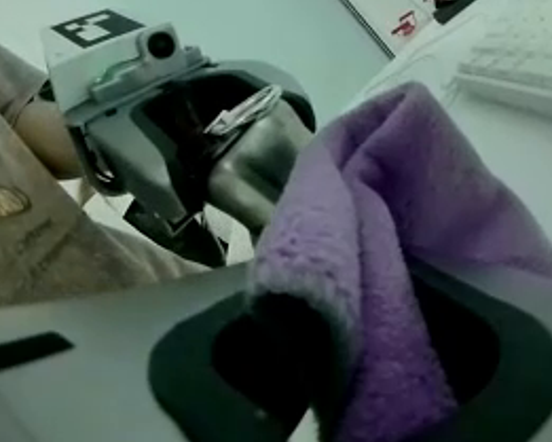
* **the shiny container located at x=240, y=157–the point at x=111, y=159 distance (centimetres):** 7.4
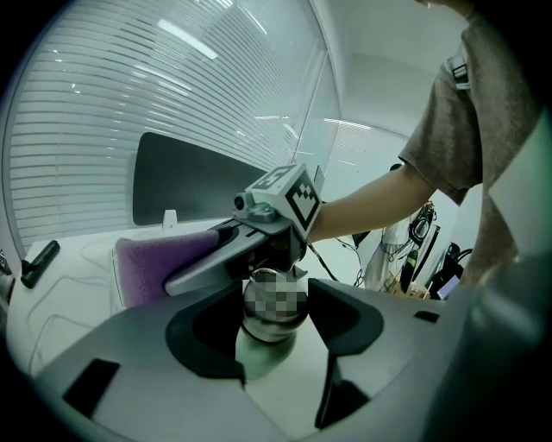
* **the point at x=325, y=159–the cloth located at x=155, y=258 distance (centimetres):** 203.6
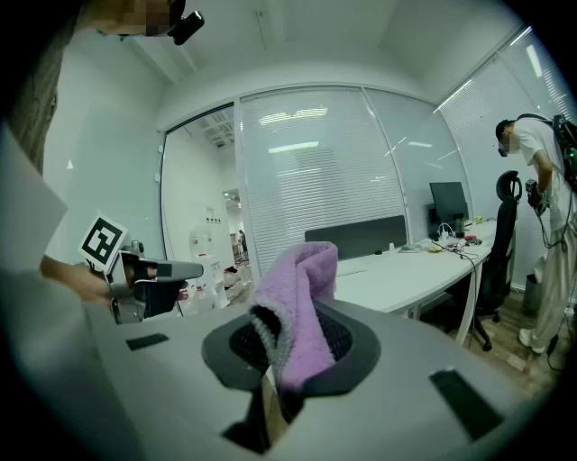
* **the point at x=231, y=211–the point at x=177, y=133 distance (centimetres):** 201.1
